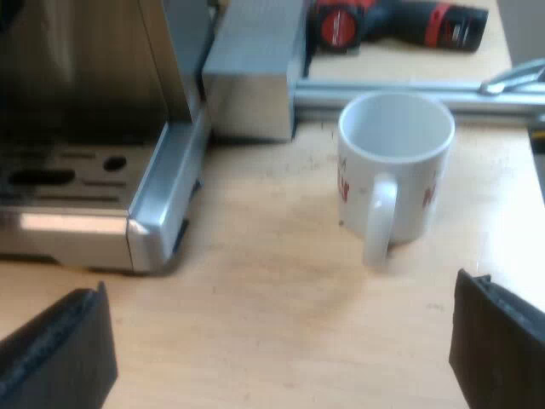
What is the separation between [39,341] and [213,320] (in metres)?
0.308

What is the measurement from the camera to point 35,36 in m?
0.416

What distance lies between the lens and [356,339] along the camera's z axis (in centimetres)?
36.5

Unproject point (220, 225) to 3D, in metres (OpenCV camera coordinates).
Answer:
(-0.051, 0.010, 0.446)

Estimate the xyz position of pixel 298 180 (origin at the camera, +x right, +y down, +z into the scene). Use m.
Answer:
(0.017, -0.031, 0.475)

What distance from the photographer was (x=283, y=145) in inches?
20.06

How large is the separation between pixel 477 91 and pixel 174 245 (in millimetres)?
315

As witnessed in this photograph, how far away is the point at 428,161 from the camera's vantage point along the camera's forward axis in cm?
35.1

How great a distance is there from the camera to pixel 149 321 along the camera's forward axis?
0.388m

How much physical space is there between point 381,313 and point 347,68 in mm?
316

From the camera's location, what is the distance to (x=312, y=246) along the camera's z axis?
1.386ft

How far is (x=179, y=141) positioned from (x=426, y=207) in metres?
0.209

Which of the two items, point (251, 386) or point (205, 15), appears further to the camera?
point (205, 15)

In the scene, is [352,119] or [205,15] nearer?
[352,119]

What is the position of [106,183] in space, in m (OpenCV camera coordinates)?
(-0.135, -0.023, 0.407)

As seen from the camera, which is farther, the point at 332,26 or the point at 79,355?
the point at 332,26

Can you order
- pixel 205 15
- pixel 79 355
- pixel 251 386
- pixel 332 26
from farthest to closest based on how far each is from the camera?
pixel 332 26 > pixel 205 15 > pixel 251 386 > pixel 79 355

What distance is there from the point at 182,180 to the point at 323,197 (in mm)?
123

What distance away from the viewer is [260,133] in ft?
1.656

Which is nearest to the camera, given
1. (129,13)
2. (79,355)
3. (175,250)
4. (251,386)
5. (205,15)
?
(79,355)

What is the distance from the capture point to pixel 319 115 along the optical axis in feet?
1.719

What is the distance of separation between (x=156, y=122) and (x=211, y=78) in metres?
0.063

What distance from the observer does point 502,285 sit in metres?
0.385
